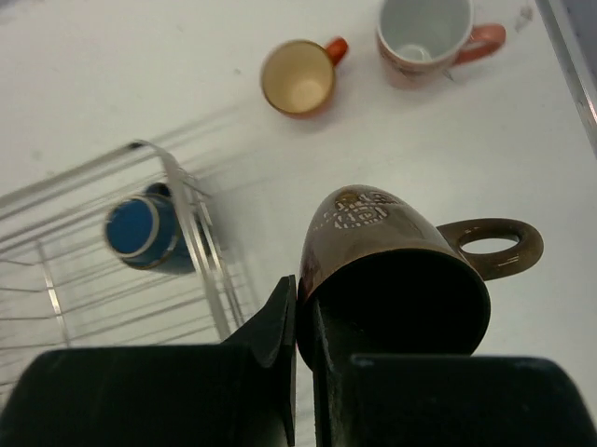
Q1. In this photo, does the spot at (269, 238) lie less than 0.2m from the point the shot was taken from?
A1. no

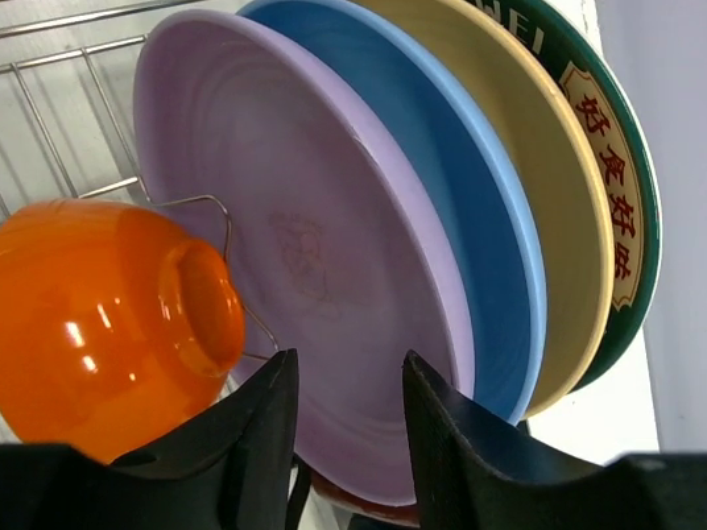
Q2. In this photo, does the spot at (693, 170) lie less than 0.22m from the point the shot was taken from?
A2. no

